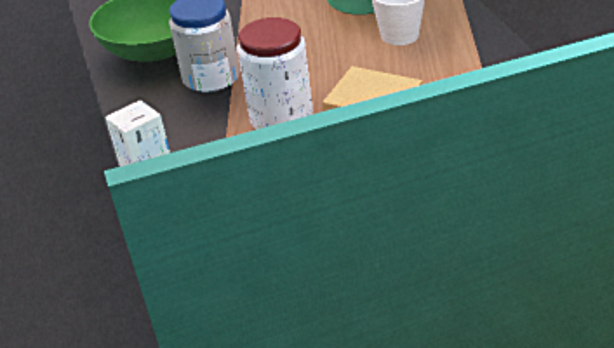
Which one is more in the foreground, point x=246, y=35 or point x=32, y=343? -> Point x=246, y=35.
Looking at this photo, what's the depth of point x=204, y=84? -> 1.28 metres.
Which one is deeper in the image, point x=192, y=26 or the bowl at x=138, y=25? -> The bowl at x=138, y=25.
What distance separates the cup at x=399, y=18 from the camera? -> 1.31 metres.
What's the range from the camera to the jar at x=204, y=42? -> 1.23 metres.
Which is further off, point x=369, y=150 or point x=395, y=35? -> Point x=395, y=35.
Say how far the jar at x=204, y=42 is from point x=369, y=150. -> 0.54 metres.
